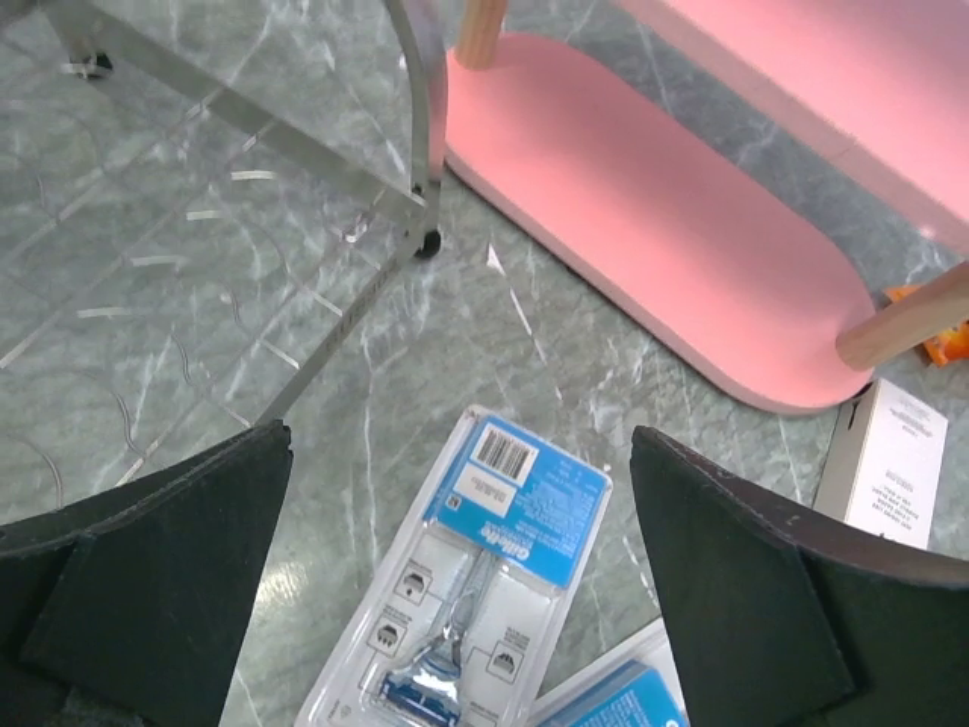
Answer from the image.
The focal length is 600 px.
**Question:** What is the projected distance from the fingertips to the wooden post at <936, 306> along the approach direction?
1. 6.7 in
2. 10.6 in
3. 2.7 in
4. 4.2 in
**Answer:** 1.

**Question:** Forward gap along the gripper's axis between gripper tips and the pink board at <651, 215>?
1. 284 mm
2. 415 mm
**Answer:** 1.

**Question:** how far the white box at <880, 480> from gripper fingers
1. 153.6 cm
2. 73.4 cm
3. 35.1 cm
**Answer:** 3.

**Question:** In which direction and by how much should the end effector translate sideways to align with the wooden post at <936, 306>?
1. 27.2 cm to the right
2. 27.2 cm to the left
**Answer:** 1.

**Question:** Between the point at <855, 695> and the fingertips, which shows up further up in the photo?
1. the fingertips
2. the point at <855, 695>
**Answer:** 1.

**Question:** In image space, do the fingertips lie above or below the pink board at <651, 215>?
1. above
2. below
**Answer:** 2.

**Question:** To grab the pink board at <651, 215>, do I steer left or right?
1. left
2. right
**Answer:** 2.

